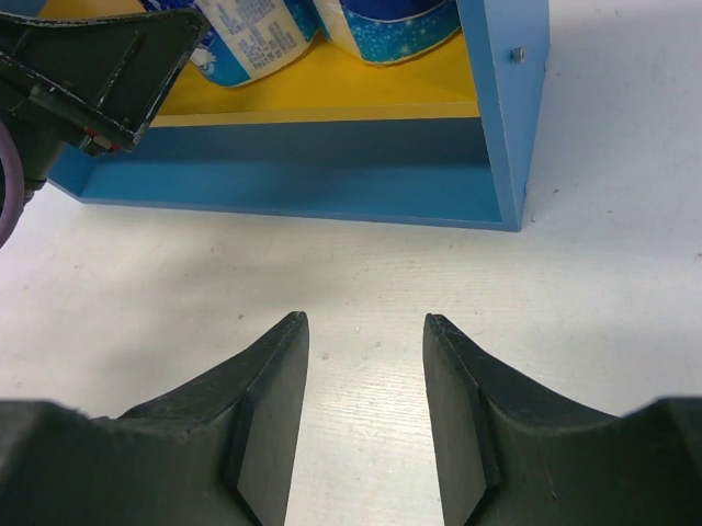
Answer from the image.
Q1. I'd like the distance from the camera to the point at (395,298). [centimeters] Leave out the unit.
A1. 37.4

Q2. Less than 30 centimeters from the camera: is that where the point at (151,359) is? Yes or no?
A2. No.

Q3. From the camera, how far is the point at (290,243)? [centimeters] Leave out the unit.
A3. 43.7

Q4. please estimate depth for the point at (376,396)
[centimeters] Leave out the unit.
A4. 34.5

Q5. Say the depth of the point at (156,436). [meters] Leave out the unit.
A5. 0.044

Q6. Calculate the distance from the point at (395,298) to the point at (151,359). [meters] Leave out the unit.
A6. 0.231

